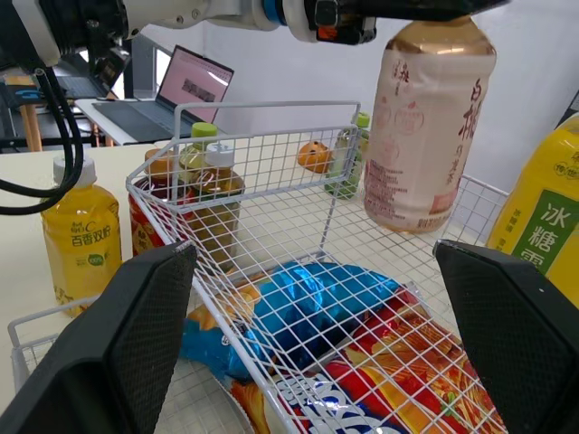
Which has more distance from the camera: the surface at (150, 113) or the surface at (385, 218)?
The surface at (150, 113).
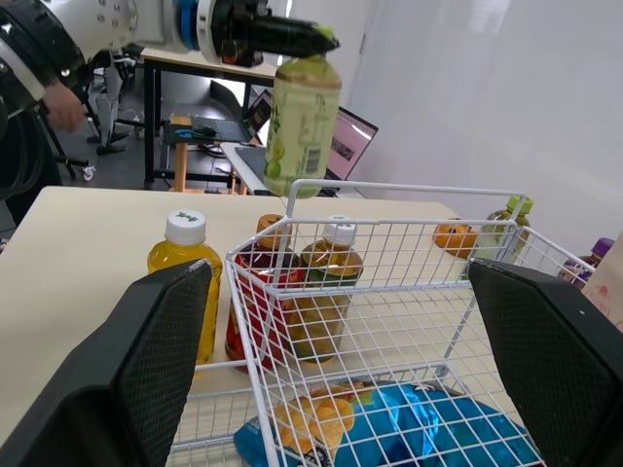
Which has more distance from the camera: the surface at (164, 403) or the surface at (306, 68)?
The surface at (306, 68).
